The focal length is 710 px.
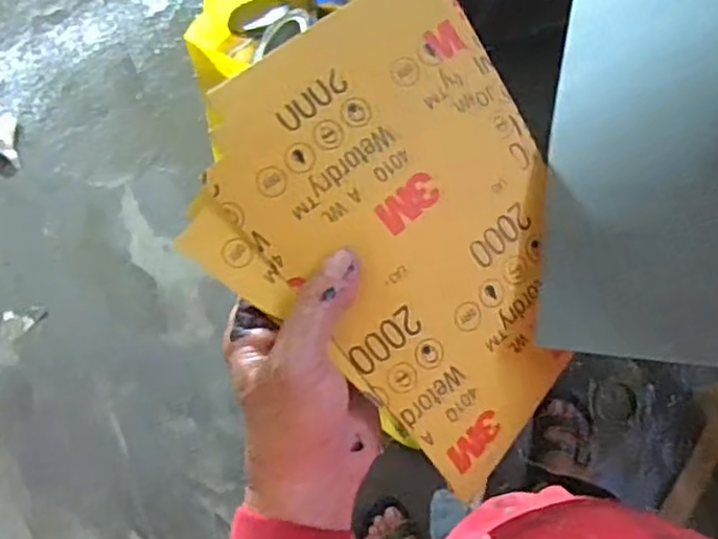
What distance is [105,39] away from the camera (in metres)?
1.57

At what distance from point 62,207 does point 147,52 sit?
1.269 ft

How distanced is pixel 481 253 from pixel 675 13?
161mm

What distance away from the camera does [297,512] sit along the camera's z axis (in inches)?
14.08

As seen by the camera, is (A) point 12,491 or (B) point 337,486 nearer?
(B) point 337,486

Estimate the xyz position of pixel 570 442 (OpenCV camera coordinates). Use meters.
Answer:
(0.387, 0.312, 1.311)

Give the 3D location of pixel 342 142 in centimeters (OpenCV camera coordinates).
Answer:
(-0.8, -6.7, 37.3)

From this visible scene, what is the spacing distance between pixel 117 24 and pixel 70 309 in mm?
641

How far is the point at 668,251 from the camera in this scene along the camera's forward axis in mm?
353

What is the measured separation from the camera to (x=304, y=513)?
361 millimetres

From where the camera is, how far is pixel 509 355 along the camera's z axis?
0.40 m

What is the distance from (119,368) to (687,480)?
109.5 centimetres

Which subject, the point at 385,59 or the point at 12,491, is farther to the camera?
the point at 12,491

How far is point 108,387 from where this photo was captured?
1.37 meters

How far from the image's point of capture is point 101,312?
4.613ft

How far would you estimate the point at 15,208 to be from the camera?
146.4 centimetres

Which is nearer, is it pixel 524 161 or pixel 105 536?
pixel 524 161

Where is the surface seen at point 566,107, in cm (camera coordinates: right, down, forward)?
(11.6, -9.0, 38.7)

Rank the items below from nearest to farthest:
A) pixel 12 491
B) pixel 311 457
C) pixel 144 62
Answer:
pixel 311 457
pixel 12 491
pixel 144 62

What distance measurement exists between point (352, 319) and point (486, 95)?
5.61 inches

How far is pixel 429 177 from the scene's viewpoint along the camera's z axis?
380 mm

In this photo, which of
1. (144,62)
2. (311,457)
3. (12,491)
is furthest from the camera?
(144,62)

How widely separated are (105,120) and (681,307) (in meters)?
1.38
